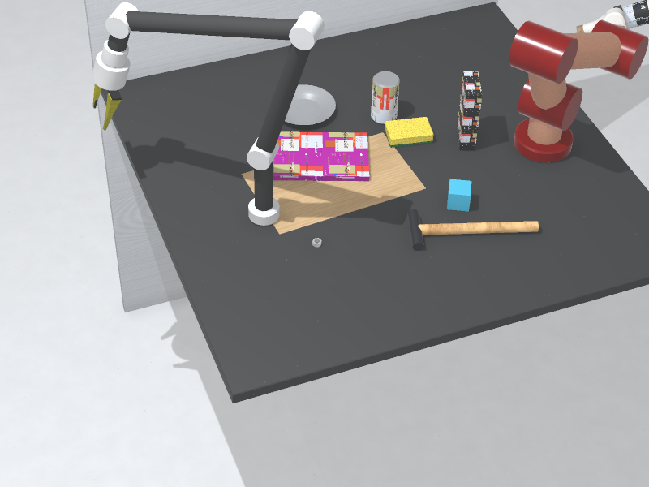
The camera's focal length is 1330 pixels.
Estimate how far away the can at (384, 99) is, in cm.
344.2
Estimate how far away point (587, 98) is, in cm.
483.7
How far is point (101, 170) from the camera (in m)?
4.509
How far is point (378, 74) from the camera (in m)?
3.304
